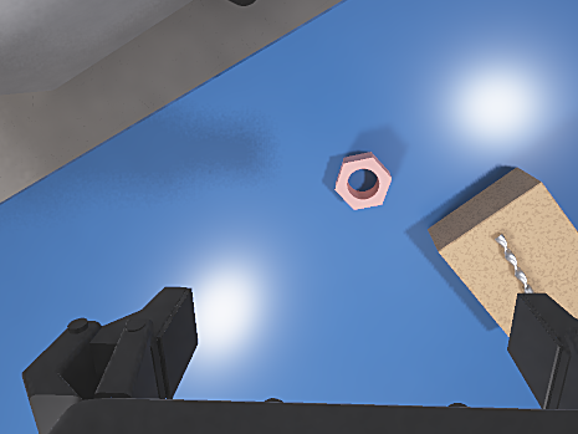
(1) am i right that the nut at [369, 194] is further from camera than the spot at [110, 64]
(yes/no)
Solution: no
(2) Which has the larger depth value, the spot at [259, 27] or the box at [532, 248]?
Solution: The spot at [259, 27], by depth.
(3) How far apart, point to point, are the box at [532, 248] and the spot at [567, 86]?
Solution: ~4.8in
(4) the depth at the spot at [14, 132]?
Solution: Roughly 45.1in from the viewpoint.
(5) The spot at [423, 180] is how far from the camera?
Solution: About 12.2in.
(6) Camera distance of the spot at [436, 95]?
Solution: That's 11.2in.
